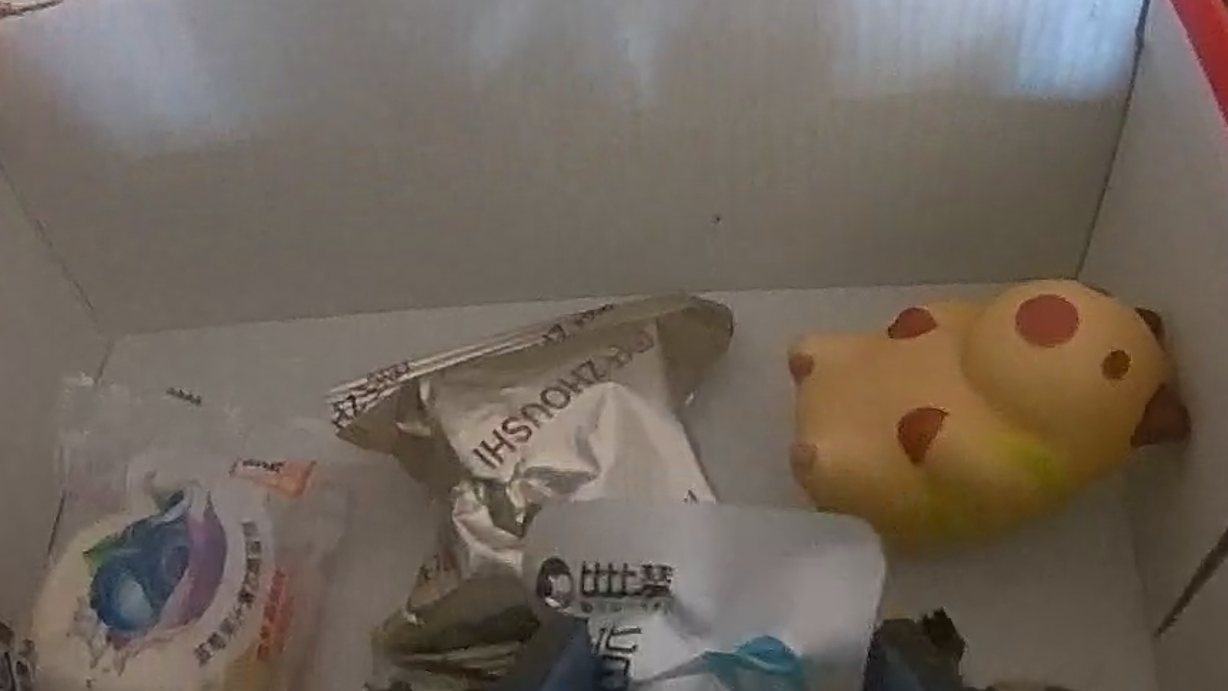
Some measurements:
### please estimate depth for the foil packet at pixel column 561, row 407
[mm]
Its depth is about 200 millimeters.

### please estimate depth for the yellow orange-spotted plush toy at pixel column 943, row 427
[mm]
Its depth is about 192 millimeters.

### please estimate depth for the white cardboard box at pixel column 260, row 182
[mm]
Its depth is about 232 millimeters.

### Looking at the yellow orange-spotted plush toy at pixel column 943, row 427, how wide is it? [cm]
Somewhere near 4.6 centimeters.

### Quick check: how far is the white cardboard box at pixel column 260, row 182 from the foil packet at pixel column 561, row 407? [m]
The distance is about 0.100 meters.

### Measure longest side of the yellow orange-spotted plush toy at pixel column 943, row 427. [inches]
Estimated 2.9 inches.

